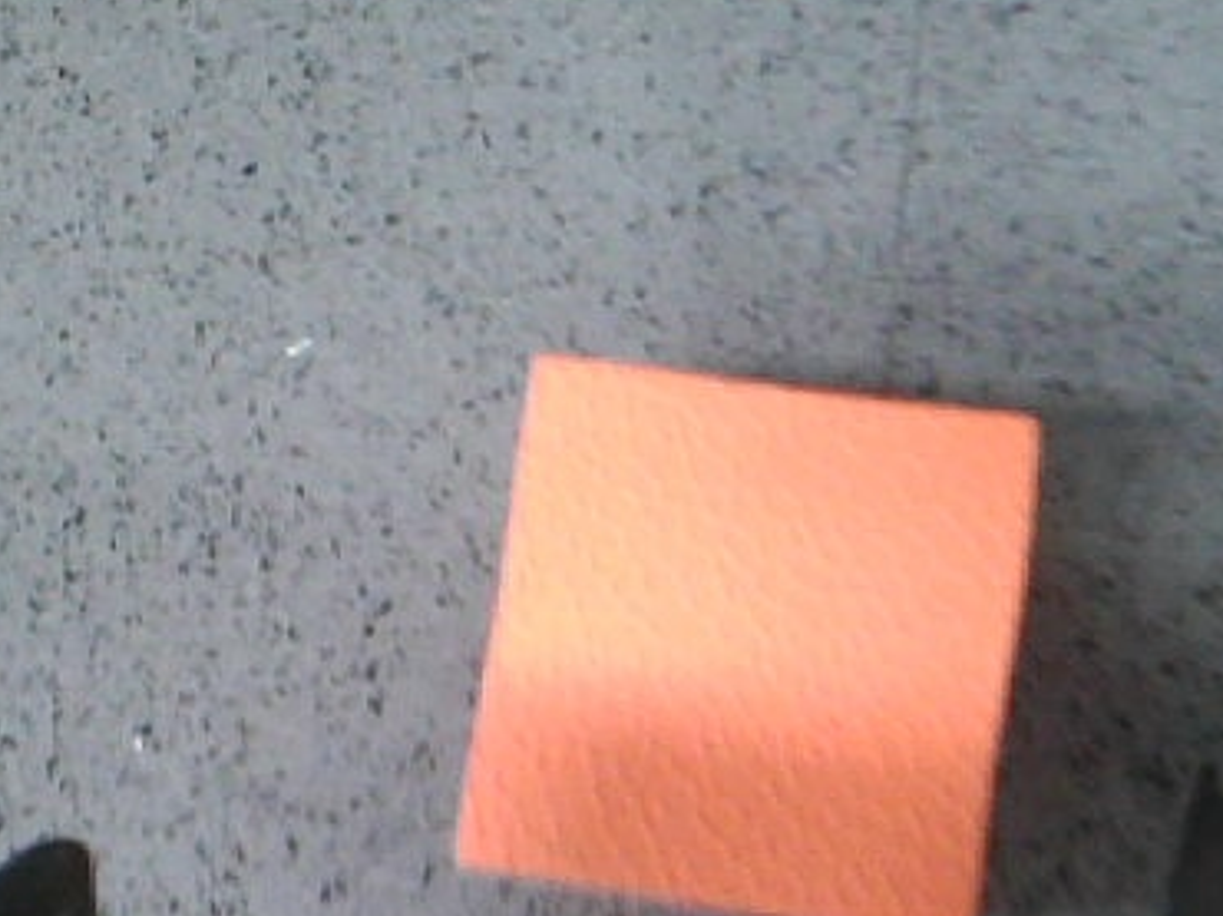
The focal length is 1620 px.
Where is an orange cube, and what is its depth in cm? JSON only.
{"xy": [761, 606], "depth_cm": 18.7}
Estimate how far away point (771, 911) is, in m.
0.179
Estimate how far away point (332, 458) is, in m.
0.261
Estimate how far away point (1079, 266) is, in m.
0.255
